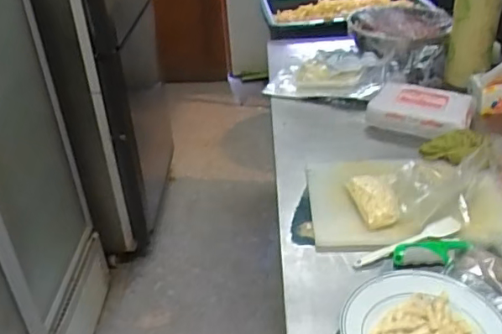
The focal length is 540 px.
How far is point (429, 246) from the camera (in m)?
0.883
